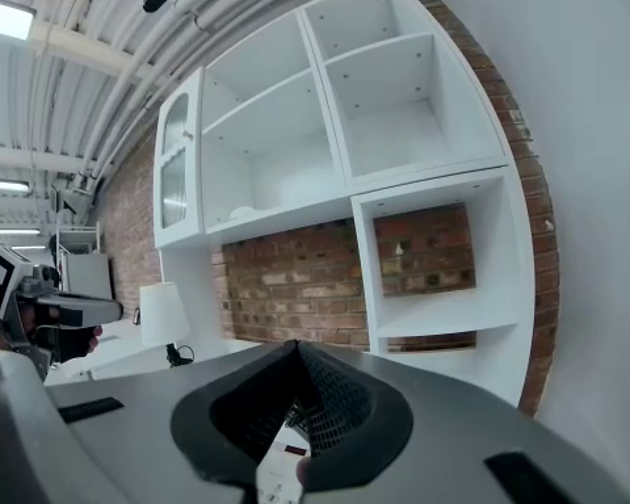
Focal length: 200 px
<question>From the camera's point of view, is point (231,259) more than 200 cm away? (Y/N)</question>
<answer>N</answer>
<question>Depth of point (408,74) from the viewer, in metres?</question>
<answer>The depth is 0.395 m.</answer>
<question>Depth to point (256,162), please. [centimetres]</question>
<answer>Estimated at 73.3 cm.</answer>
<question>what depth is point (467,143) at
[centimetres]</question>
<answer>36.1 cm from the camera.</answer>
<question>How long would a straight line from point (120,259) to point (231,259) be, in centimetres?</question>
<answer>I'd say 197.2 cm.</answer>
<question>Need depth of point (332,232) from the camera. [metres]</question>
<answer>0.697 m or so.</answer>
